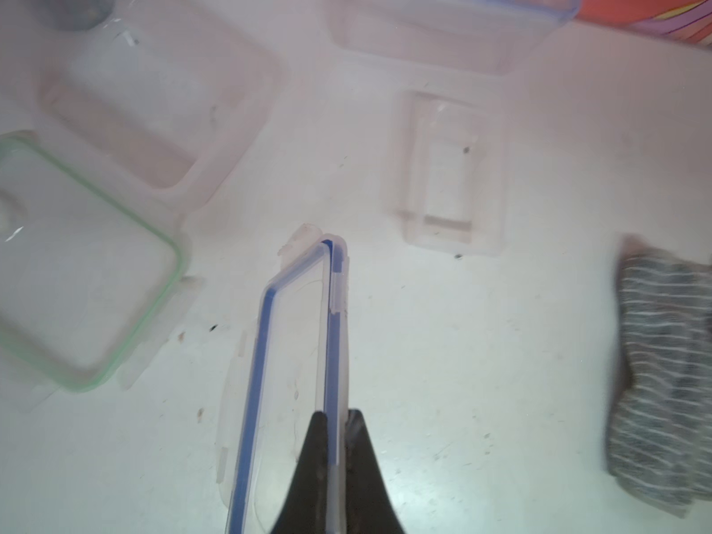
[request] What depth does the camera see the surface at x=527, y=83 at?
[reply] 38.4 cm
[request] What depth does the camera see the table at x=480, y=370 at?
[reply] 31.2 cm
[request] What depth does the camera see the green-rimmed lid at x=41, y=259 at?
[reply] 23.2 cm
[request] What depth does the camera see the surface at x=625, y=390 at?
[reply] 34.6 cm
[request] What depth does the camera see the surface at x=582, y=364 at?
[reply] 34.0 cm
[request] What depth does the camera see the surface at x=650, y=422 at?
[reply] 31.2 cm
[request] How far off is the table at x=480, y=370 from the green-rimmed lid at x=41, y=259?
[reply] 41.4 cm
